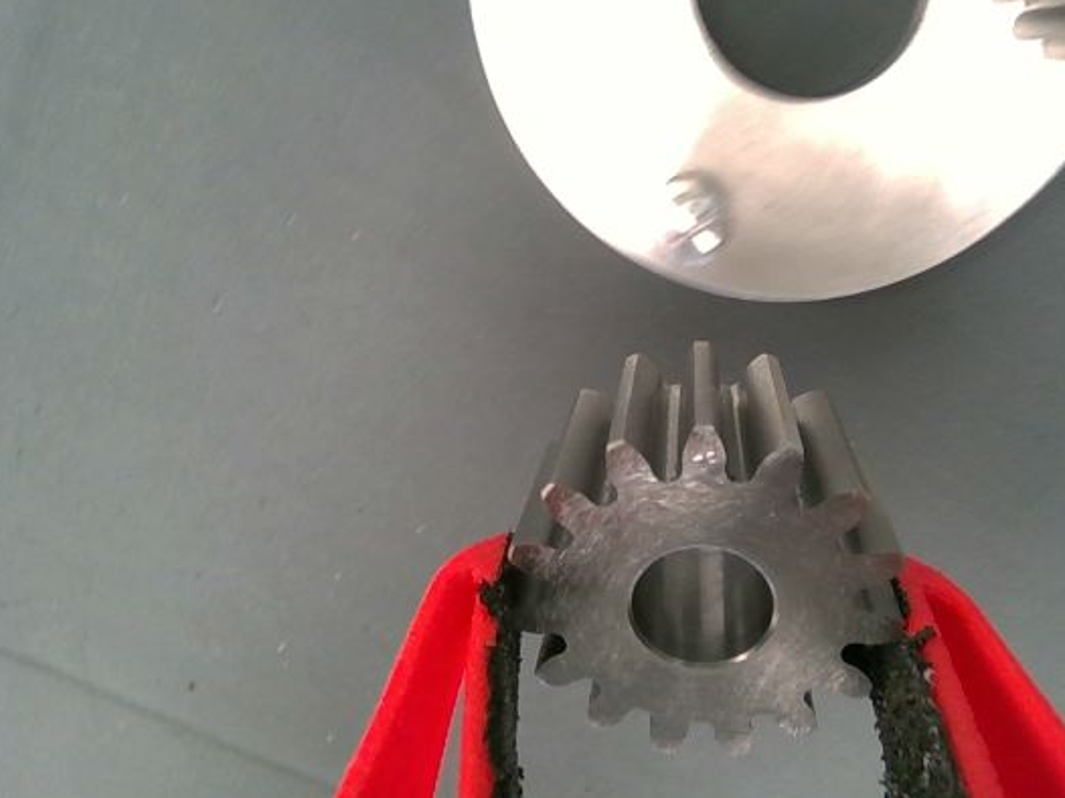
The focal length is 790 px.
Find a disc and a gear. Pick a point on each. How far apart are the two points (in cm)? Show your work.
Disc: pixel (744, 189), depth ≈ 16.7 cm
Gear: pixel (703, 582), depth ≈ 8.9 cm
Offset in the image plane ≈ 6.5 cm
Depth offset = 16.7 - 8.9 = 7.8 cm
Distance = sqrt(offset in the image plane^2 + depth offset^2) = sqrt(6.5^2 + 7.8^2) = 10.2 cm
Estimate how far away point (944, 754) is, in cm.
6.9
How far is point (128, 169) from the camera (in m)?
0.174
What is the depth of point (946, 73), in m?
0.158
